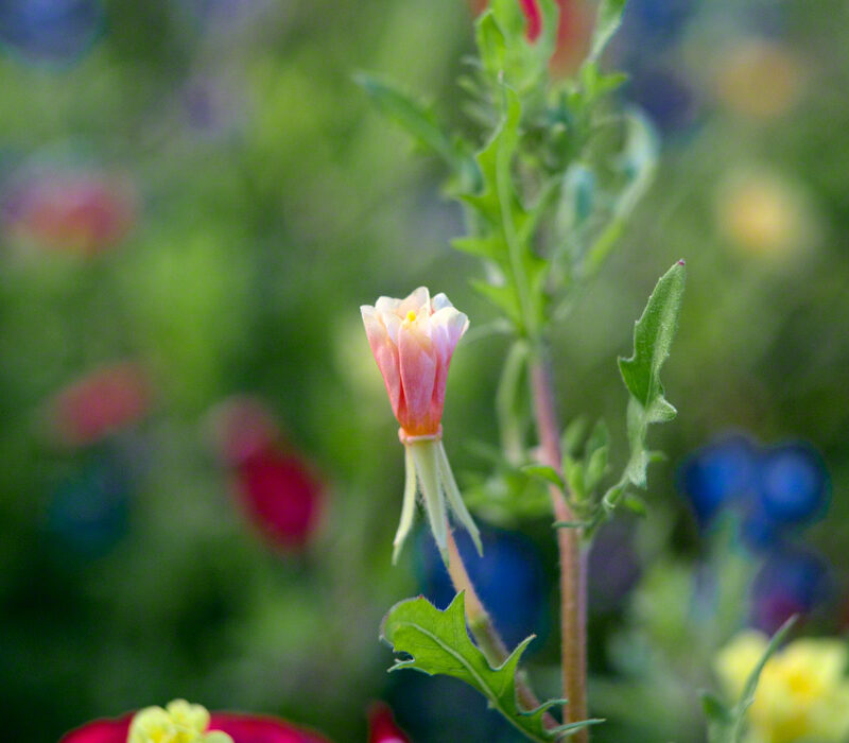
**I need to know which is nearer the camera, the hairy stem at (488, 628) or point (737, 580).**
The hairy stem at (488, 628)

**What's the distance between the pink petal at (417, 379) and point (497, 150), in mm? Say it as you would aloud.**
Thirty-seven millimetres

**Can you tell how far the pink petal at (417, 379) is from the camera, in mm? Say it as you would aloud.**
One hundred seventy millimetres

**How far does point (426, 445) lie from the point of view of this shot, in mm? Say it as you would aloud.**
One hundred seventy-five millimetres

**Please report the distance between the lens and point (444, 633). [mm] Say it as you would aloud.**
One hundred seventy-three millimetres

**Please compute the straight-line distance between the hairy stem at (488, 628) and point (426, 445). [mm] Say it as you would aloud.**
Twenty-four millimetres

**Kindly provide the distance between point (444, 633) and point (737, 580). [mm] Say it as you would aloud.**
Ninety-nine millimetres

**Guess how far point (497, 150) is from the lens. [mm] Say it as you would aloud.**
One hundred ninety-three millimetres

